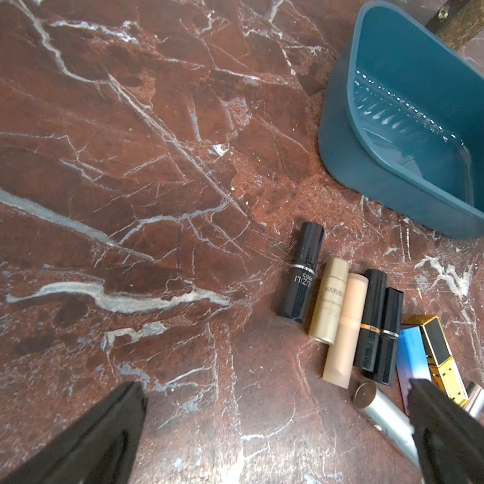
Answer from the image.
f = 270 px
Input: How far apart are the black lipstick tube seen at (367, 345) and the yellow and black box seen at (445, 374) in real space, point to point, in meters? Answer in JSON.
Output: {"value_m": 0.087}
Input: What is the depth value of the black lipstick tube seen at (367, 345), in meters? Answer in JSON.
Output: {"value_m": 0.219}
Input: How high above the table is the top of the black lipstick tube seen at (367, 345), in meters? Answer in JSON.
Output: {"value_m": 0.019}
